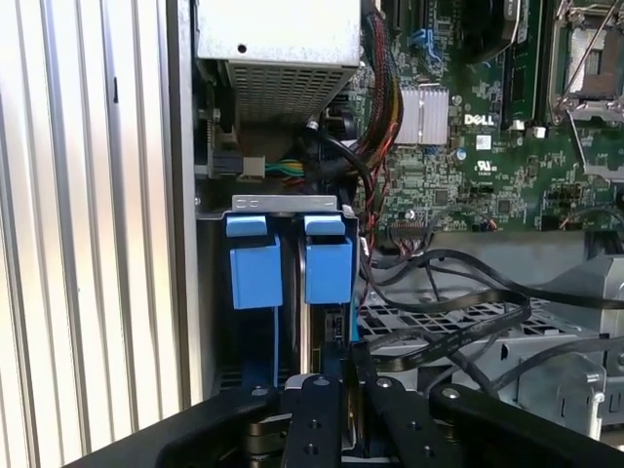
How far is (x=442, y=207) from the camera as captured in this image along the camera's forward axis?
0.32 metres

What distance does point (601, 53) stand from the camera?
0.32m

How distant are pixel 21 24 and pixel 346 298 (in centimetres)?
29.7

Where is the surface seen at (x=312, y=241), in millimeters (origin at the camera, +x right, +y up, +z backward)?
(1, -1, -168)

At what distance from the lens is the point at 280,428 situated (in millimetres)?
97

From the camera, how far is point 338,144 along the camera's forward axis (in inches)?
8.78

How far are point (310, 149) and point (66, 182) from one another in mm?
184

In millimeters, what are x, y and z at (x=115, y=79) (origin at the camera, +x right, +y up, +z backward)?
(-145, 118, -283)

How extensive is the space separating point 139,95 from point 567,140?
1.154 feet

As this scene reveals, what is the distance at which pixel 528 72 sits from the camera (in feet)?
0.95

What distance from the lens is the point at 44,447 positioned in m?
0.30

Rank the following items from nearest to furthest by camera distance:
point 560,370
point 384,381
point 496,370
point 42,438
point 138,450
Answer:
point 138,450
point 384,381
point 560,370
point 496,370
point 42,438

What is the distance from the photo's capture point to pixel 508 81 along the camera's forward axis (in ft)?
1.00

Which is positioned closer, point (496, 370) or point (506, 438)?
point (506, 438)

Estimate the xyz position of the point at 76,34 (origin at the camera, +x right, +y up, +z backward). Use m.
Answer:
(-0.169, 0.147, -0.275)

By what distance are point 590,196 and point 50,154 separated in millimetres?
443

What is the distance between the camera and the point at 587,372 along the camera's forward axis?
0.647 feet

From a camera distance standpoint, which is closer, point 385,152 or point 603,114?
point 385,152

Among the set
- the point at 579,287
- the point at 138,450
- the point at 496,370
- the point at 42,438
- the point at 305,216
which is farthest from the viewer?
the point at 42,438

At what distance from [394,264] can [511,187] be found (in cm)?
12.2

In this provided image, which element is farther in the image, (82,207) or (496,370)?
(82,207)

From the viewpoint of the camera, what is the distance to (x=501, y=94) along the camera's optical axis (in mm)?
311

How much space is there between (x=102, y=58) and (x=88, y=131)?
0.05m
